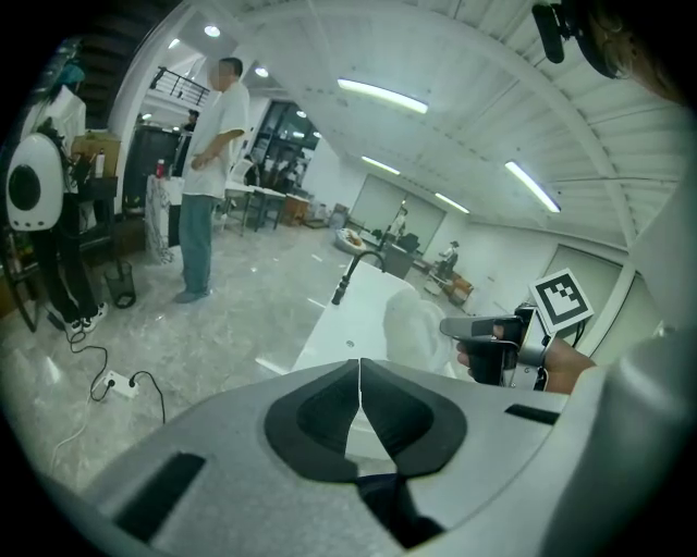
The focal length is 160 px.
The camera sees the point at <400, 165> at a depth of 4231 millimeters.
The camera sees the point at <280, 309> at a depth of 1429 millimeters.
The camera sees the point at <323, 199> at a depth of 5219 millimeters.
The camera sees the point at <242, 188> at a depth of 1975 millimeters.
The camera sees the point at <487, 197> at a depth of 3257 millimeters.
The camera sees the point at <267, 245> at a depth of 2488 millimeters.
